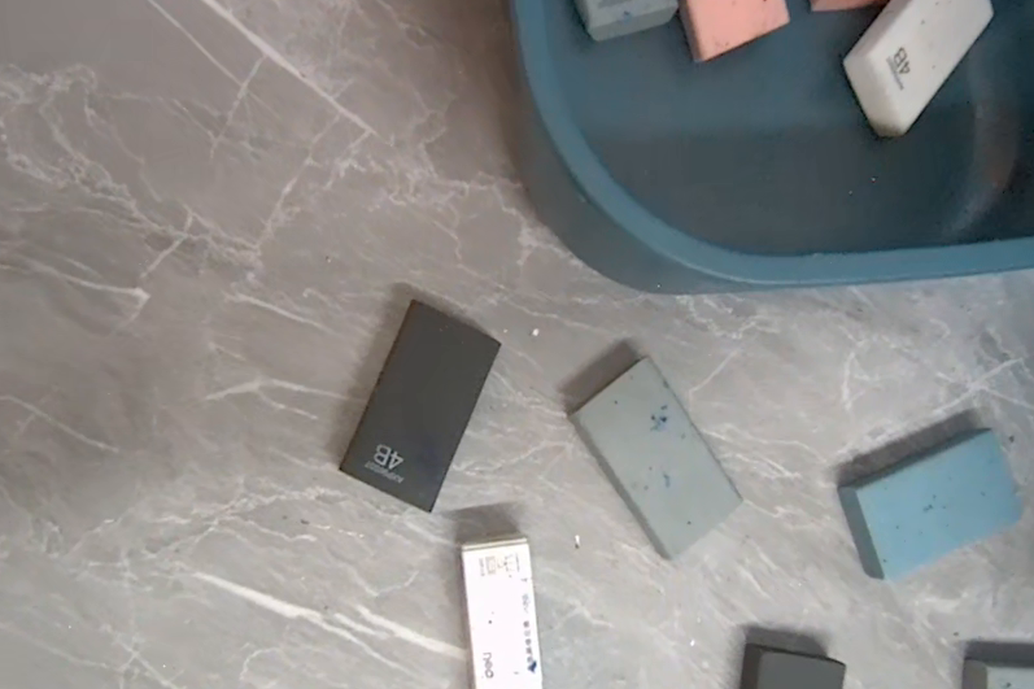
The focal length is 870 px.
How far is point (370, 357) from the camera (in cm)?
22.4
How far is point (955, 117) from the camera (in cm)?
24.7
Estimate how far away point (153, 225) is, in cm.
21.8
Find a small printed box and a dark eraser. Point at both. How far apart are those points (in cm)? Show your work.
Small printed box: pixel (494, 559), depth: about 21.5 cm
Dark eraser: pixel (426, 392), depth: about 21.6 cm
Offset across the image: about 4.2 cm
Depth offset = 21.6 - 21.5 = 0.1 cm
Total distance = sqrt(offset across the image^2 + depth offset^2) = sqrt(4.2^2 + 0.1^2) = 4.2 cm
